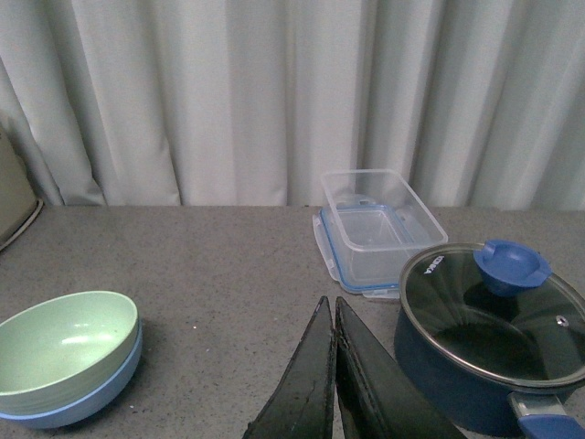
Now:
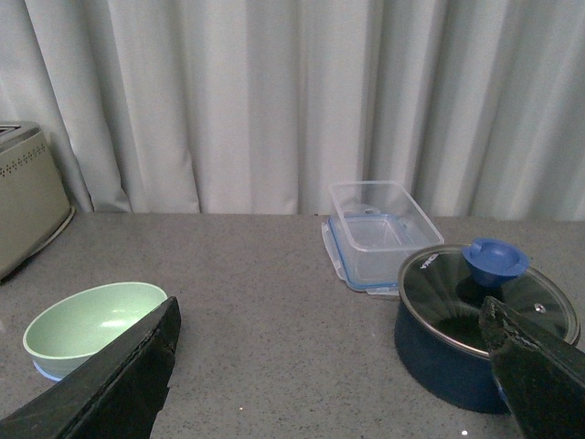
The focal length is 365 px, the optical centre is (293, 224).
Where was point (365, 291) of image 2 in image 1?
[361, 293]
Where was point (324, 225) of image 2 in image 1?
[315, 218]
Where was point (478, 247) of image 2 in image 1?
[491, 250]
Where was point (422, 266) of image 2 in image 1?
[427, 271]
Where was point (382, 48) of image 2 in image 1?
[378, 21]
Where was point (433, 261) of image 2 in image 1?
[438, 264]
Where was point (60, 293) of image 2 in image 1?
[22, 300]
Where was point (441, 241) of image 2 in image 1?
[445, 239]
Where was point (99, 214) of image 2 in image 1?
[69, 208]
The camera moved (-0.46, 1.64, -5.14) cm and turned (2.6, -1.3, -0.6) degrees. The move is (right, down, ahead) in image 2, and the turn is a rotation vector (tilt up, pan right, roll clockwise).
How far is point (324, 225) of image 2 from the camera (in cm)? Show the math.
Same point in image 1: (315, 218)
Lens distortion: small
With the camera's turn undone = (315, 218) rotated by (-2.6, 1.3, 0.6) degrees = (323, 235)
Shift in y = 235 - 225 = 10 px
Pixels from centre = 235 - 224 = 11 px
Depth = (focal length × move down - pixels from centre × move ahead) / shift = (365 × 1.64 - 11 × (-5.14)) / 10 = (598.6 - (-56.54)) / 10 = 655.14 / 10 = 65.5 cm
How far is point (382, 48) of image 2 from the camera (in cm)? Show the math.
Same point in image 1: (378, 21)
Lens distortion: small
With the camera's turn undone = (378, 21) rotated by (-2.6, 1.3, 0.6) degrees = (387, 42)
Shift in y = 42 - 48 = -6 px, too small to triangulate
Depth ≈ 59.2 cm
